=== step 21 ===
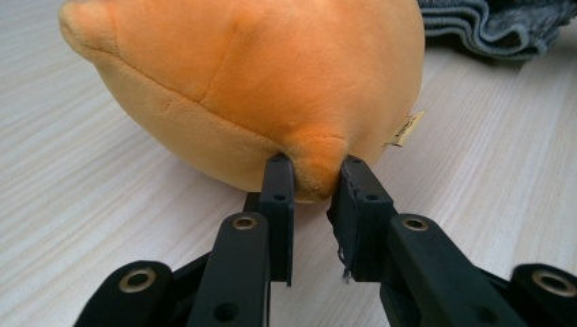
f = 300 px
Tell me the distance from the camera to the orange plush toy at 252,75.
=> roughly 9.8 cm
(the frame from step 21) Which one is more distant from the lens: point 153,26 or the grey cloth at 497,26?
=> the grey cloth at 497,26
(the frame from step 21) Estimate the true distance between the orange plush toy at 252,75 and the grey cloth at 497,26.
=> roughly 22.0 cm
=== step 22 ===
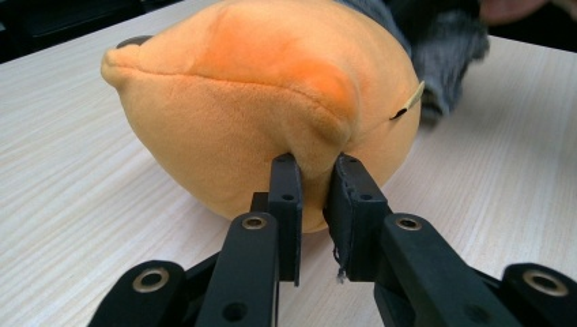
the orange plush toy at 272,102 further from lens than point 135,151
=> no
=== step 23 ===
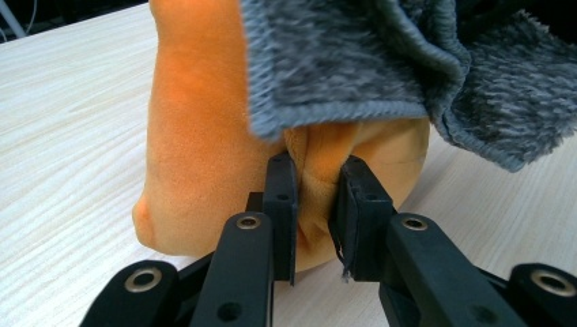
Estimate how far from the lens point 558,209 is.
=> roughly 18.4 cm
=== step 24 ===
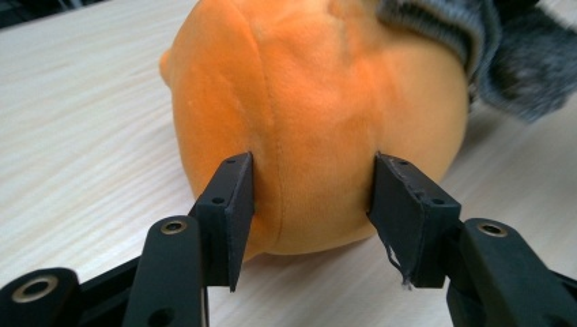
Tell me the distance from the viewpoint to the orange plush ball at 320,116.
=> roughly 10.7 cm
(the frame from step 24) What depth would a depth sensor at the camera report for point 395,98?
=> roughly 11.8 cm
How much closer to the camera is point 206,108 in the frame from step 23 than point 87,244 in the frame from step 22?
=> 5.5 cm
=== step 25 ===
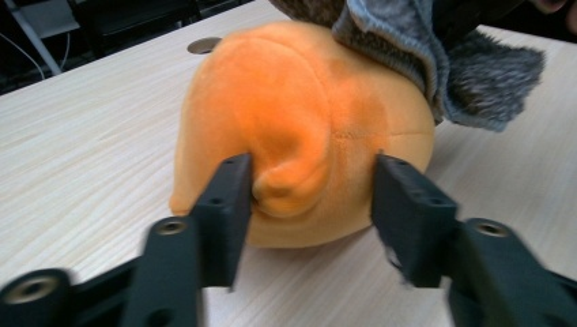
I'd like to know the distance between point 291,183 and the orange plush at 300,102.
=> roughly 2.7 cm
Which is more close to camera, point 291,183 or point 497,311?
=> point 497,311
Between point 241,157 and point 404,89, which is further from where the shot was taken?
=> point 404,89
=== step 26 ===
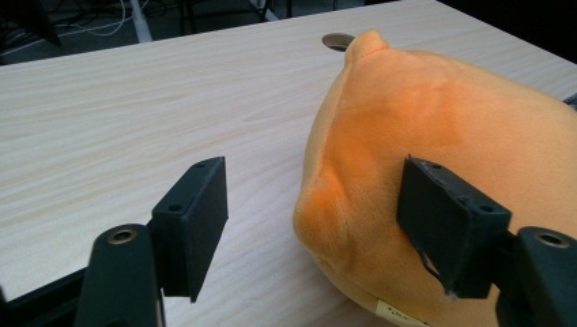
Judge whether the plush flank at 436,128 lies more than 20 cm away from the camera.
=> no
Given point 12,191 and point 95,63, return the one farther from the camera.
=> point 95,63
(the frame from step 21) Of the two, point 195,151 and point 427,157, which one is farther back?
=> point 427,157
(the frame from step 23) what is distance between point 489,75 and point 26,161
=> roughly 27.2 cm
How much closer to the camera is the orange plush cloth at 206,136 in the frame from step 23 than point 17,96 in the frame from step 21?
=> 10.1 cm
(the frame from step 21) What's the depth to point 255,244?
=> roughly 6.2 cm
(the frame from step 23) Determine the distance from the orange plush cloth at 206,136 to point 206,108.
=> roughly 1.3 cm
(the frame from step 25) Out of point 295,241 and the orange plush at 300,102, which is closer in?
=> the orange plush at 300,102
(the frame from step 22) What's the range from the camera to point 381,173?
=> roughly 12.7 cm
